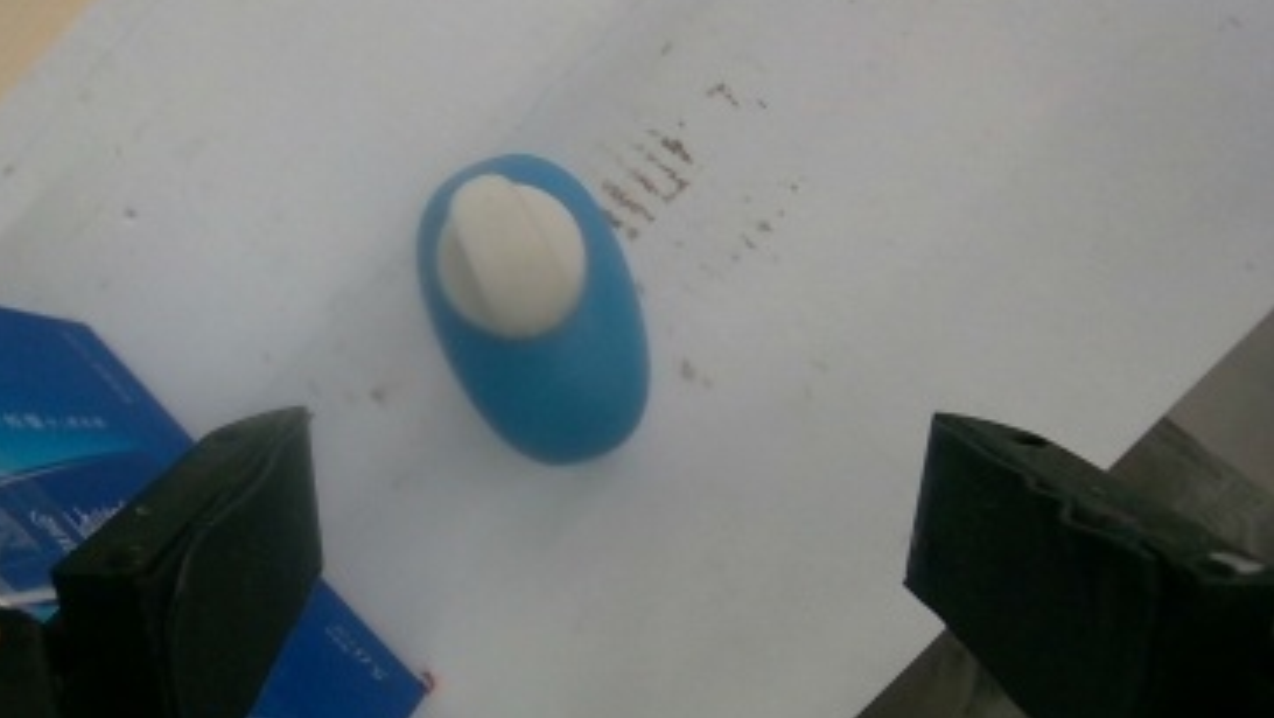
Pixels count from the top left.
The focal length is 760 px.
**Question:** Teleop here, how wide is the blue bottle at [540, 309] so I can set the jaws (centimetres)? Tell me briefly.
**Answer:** 4.9 cm

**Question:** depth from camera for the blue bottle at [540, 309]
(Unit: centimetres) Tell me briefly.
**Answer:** Roughly 16.7 cm from the viewpoint.

